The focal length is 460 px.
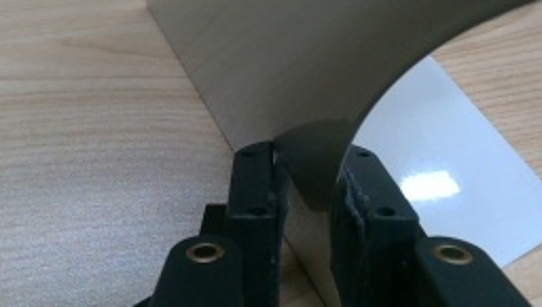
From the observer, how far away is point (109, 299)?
113 mm

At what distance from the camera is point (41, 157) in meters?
0.130

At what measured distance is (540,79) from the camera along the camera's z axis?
0.579 feet

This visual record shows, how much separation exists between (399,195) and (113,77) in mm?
106

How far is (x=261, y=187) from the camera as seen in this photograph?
8.3cm

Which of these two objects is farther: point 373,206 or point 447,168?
point 447,168

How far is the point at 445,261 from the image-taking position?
70 mm

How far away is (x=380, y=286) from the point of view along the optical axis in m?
0.077

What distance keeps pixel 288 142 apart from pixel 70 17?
10.9 cm

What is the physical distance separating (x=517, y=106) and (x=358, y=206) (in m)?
0.116

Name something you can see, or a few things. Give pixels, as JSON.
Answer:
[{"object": "upright plate", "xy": [284, 28]}]

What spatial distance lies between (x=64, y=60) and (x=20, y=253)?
66mm

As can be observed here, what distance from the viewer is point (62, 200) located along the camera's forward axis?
12.5 cm

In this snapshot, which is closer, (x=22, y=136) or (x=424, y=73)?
(x=22, y=136)

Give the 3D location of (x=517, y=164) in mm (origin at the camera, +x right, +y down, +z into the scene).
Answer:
(79, 3, 150)

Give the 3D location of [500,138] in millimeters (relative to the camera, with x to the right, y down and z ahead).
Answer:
(77, -5, 157)

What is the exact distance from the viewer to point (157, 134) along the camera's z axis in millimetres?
140
